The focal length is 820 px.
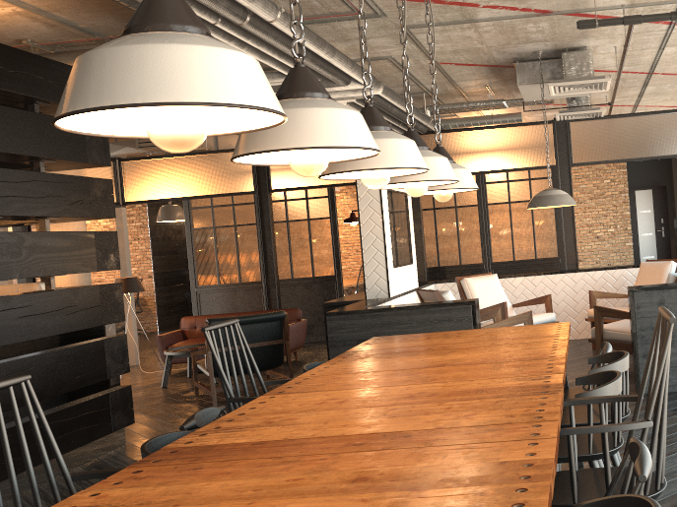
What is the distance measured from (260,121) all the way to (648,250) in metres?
16.5

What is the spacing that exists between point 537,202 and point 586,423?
4547 mm

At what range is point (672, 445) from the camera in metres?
4.50

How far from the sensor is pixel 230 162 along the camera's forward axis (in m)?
11.4

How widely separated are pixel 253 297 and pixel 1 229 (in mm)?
3289

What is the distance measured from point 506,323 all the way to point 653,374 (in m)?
4.28

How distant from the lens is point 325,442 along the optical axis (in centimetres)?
235

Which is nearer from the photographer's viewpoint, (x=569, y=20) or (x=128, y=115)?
(x=128, y=115)

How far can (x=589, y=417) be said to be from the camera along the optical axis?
9.71ft

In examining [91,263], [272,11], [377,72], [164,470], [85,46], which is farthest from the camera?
[377,72]

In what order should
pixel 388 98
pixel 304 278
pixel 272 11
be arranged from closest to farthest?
pixel 272 11 < pixel 388 98 < pixel 304 278

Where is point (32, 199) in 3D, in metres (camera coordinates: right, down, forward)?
(-1.87, -0.34, 5.82)

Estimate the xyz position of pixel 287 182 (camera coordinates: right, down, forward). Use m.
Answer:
(-0.62, -0.93, 11.17)

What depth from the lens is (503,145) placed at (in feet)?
33.9

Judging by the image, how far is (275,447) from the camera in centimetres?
237

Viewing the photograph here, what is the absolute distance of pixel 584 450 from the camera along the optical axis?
3.03 m

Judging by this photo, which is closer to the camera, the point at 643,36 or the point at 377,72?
the point at 643,36

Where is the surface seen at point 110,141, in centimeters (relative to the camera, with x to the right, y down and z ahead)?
(-310, -160, 1278)

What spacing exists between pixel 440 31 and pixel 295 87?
207 inches

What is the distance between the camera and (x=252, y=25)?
5.25 m

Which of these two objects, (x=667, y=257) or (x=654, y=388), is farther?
(x=667, y=257)

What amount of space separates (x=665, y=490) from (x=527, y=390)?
1.58m

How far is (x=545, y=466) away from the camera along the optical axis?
1810mm
